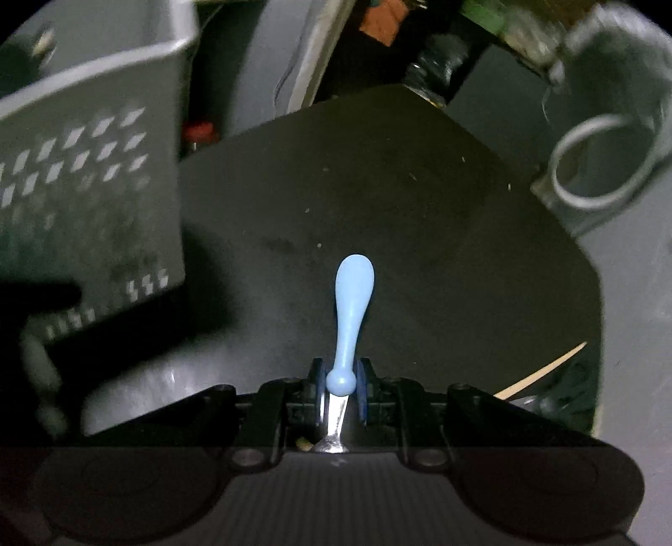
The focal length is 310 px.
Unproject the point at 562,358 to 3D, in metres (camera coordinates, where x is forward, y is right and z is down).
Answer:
(0.268, 0.240, 0.072)

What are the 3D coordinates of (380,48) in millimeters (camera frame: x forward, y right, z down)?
(1245, 208, -1253)

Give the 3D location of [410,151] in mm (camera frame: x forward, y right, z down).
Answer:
(334, 83, -163)

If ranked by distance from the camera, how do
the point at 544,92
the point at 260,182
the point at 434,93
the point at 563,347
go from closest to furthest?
the point at 260,182
the point at 563,347
the point at 544,92
the point at 434,93

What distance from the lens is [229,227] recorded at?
21.0cm

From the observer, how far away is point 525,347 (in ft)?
0.84

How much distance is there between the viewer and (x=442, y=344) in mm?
223

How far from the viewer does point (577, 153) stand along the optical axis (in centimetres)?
50.6

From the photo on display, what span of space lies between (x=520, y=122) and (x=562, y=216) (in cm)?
42.5

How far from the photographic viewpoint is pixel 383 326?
0.21 m

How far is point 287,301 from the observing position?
0.652ft

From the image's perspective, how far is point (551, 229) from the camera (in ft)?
1.28

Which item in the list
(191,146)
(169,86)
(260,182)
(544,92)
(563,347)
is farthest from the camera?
(191,146)

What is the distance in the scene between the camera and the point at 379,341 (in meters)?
0.21

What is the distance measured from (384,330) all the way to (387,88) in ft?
1.31

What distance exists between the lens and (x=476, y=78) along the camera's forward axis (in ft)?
2.62

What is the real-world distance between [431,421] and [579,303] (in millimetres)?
404

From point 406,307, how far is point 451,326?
43mm

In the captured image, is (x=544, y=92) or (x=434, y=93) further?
(x=434, y=93)

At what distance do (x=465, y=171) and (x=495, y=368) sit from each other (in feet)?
0.84

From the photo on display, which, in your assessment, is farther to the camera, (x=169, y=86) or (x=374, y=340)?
(x=374, y=340)

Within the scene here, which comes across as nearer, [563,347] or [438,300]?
[438,300]

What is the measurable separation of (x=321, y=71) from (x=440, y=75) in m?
0.89
